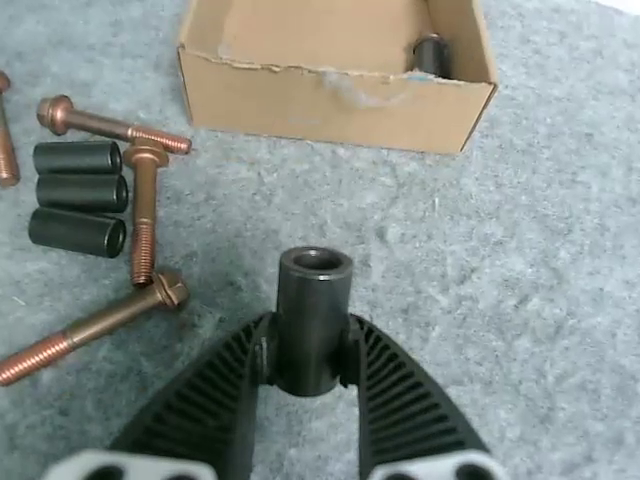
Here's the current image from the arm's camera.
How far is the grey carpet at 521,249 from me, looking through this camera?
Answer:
9.2 in.
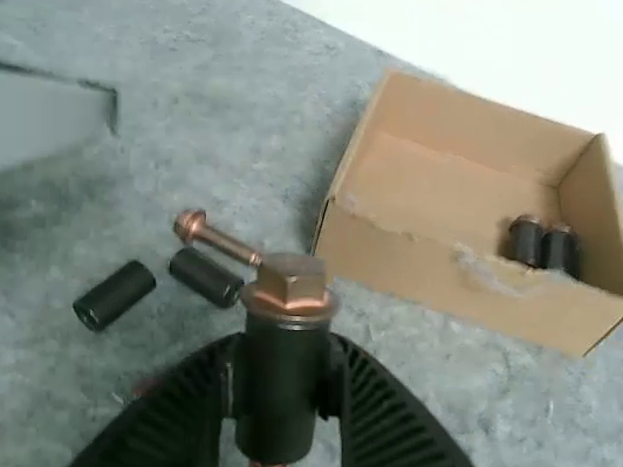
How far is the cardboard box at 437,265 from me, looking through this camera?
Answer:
10.0 in.
